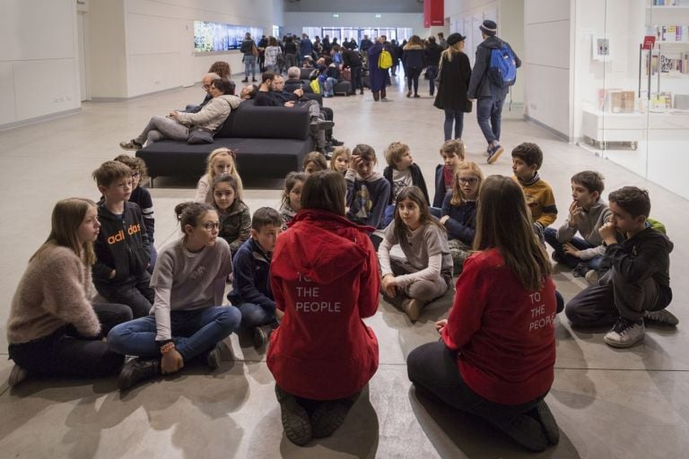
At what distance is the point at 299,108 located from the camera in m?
8.99

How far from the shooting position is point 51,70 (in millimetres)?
14992

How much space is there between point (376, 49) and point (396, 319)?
16.2 meters

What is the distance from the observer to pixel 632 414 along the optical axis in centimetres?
312

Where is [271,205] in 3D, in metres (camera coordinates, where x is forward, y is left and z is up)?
(7.04, 0.75, 0.24)

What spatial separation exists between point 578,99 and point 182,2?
1663 centimetres

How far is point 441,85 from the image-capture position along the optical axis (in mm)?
10578

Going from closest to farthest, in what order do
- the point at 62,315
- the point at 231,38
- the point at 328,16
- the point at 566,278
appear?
the point at 62,315, the point at 566,278, the point at 231,38, the point at 328,16

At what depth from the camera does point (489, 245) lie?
9.25ft

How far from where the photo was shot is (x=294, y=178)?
4953 millimetres

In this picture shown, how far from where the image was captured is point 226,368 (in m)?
3.60

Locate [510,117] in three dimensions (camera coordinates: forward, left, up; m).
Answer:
(15.53, -3.75, 2.53)

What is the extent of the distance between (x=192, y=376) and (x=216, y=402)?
1.07ft

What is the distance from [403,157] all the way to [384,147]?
17.1ft

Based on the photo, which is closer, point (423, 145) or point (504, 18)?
point (423, 145)

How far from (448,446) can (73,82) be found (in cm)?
1548

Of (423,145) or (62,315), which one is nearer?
(62,315)

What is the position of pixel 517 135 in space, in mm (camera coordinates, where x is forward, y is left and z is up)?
(12578, -3171, 1721)

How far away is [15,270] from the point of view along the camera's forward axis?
5.20m

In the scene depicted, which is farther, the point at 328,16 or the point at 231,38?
the point at 328,16

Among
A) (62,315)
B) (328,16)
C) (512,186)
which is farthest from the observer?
(328,16)

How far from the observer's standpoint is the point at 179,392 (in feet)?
11.0

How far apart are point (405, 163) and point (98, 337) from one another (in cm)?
310
